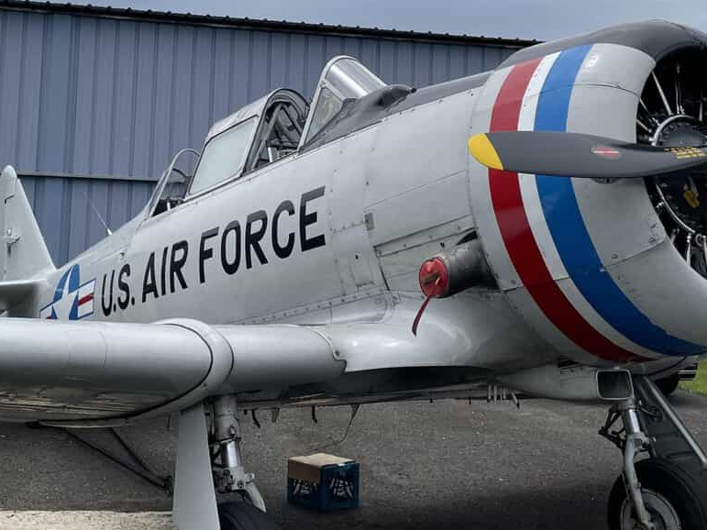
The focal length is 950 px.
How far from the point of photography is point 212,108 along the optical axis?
15366 millimetres

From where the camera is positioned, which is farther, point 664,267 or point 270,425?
point 270,425

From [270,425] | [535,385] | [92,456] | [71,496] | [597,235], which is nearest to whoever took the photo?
[597,235]

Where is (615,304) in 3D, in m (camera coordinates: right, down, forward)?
(1.01, 0.14, 3.83)

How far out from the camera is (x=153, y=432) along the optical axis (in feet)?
29.2

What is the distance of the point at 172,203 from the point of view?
20.7ft

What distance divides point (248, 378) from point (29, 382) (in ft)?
2.88

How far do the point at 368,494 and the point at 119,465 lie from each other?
1898 millimetres

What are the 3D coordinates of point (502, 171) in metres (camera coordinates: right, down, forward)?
(0.59, -0.38, 3.84)

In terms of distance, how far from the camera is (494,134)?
11.9 feet

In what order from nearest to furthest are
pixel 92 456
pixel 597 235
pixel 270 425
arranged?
pixel 597 235 < pixel 92 456 < pixel 270 425

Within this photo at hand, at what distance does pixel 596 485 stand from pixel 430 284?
156 inches

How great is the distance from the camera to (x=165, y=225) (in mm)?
6035

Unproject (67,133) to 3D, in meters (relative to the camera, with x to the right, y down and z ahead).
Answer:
(-4.57, -2.09, 14.68)

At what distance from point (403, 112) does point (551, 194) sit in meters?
0.94

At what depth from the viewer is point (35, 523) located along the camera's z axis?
5.79 m

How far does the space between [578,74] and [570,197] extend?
1.66 ft

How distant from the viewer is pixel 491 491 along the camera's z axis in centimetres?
706

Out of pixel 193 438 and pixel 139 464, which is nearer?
pixel 193 438

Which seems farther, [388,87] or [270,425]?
[270,425]

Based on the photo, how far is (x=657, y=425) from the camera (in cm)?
519

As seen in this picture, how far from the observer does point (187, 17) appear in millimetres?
15048

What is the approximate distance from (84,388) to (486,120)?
1974 mm
